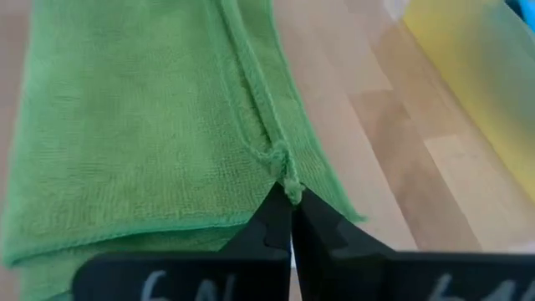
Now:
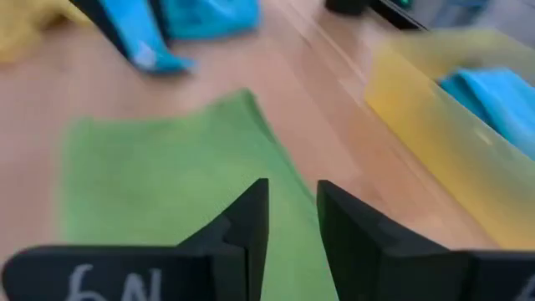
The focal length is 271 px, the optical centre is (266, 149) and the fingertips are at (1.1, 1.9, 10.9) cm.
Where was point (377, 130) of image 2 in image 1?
[411, 52]
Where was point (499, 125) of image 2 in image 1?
out of view
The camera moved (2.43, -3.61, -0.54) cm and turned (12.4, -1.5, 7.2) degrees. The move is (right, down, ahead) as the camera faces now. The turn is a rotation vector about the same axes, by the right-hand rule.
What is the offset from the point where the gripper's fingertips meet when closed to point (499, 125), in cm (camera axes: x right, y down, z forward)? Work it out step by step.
Match in image 1: out of view, so can't triangulate
Depth ~ 24.8 cm
Right of the camera ~ 21.7 cm
Down from the camera ~ -2.2 cm
Offset = (right, down, depth) - fingertips = (21.7, -2.2, 24.8) - (1.1, 1.9, 10.9) = (20.6, -4.1, 13.9) cm
Is that point where the fingertips would close? no
